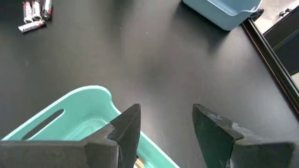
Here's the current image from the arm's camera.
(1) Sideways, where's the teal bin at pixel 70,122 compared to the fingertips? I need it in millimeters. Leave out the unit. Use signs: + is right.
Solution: -120
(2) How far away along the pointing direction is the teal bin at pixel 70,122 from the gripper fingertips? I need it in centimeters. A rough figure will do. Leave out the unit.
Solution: 8
